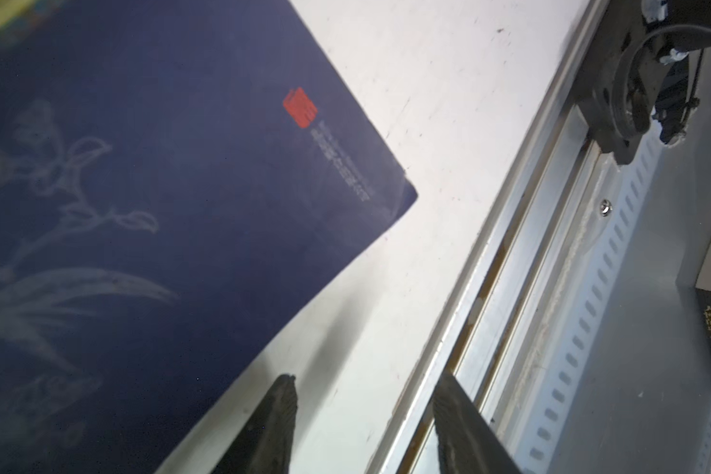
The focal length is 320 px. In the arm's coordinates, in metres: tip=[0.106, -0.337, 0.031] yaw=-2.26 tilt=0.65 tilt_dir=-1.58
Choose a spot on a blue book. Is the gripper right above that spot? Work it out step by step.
Blue book: at (157, 172)
Where the gripper would land: (333, 349)
Gap right in the picture ≈ -0.051 m
Gap up in the picture ≈ 0.059 m
Picture right, in the arm's axes = (cos(yaw), sin(yaw)) = (cos(-2.26), sin(-2.26)) = (-0.636, -0.772)
Picture up, in the arm's axes = (-sin(yaw), cos(yaw)) = (0.772, -0.636)
Move = gap right × picture right + gap up × picture up = -0.051 × (-0.636, -0.772) + 0.059 × (0.772, -0.636) = (0.078, 0.002) m
Target = tip + move = (0.106, -0.337) + (0.078, 0.002) = (0.184, -0.335) m
Length of the move = √(0.078² + 0.002²) = 0.078 m
Lined up (within 0.02 m)? 0.078 ≥ 0.02, so no
